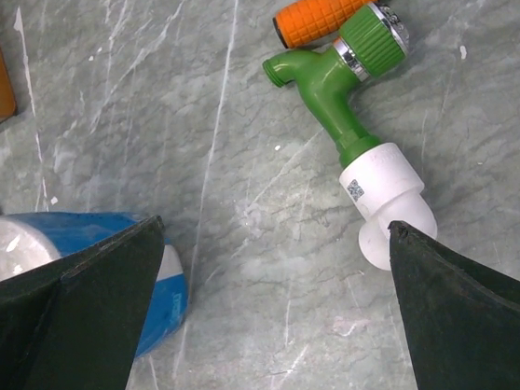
From the camera's point of view, which way should the gripper move to reach the green tap, left or right?
right
Hooking the green tap and towing it leftward across the picture would take it which way, away from the centre or toward the centre?
toward the centre
